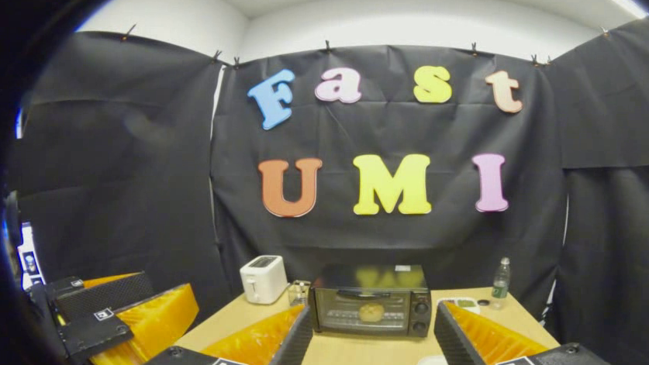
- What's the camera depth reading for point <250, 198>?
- 121.3 centimetres
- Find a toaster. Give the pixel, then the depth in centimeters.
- <263, 277>, 85.0 centimetres
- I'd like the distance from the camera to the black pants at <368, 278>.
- No black pants in view, so I can't say.
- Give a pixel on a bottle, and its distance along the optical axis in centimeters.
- <501, 282>, 62.7 centimetres
